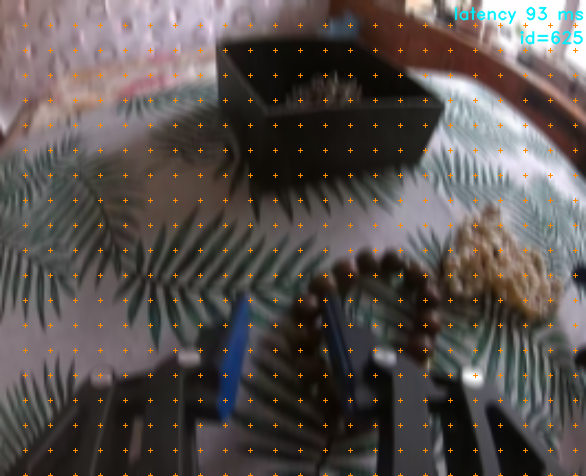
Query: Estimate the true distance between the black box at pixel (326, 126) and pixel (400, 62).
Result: Around 169.7 cm
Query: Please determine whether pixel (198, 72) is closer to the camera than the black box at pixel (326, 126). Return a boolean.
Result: False
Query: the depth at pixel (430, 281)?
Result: Around 14.7 cm
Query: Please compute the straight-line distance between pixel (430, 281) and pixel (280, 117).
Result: Around 11.4 cm
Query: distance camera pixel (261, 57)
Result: Around 20.8 cm
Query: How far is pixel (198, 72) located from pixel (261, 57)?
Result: Around 91.8 cm
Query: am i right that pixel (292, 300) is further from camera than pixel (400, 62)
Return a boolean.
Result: False
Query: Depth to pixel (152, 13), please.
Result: Around 126.0 cm
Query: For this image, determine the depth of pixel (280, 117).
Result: Around 12.9 cm
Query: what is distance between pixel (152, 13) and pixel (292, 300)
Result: Around 198.2 cm
